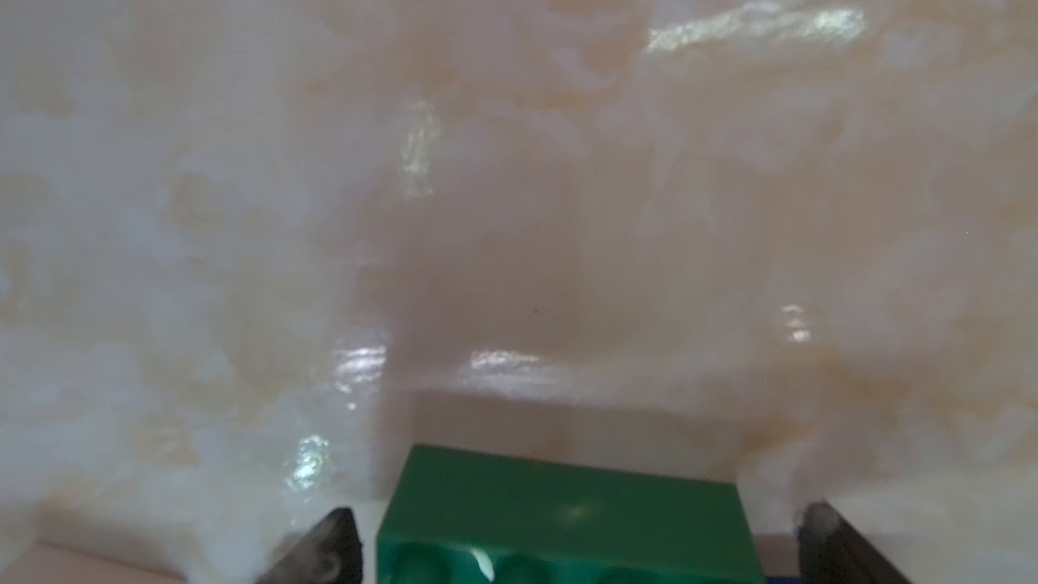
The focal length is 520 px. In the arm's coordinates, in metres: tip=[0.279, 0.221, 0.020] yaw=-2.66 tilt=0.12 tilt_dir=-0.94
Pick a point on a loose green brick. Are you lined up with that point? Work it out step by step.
Loose green brick: at (568, 573)
Where the gripper would land: (571, 547)
Error right in the image ≈ 0.000 m
Error up in the image ≈ 0.007 m (measured in the arm's xy plane; from this camera angle, the point appears below the landing spot)
Image right, in the arm's axes = (cos(yaw), sin(yaw)) = (cos(-2.66), sin(-2.66)) = (-0.886, -0.463)
Image up, in the arm's axes = (-sin(yaw), cos(yaw)) = (0.463, -0.886)
Move = error right × image right + error up × image up = 0.000 × (-0.886, -0.463) + 0.007 × (0.463, -0.886) = (0.003, -0.006) m
New position = tip + move = (0.279, 0.221) + (0.003, -0.006) = (0.282, 0.215) m
Length of the move = √(0.003² + (-0.006)²) = 0.007 m
Lined up (within 0.02 m)? 0.007 < 0.02, so yes
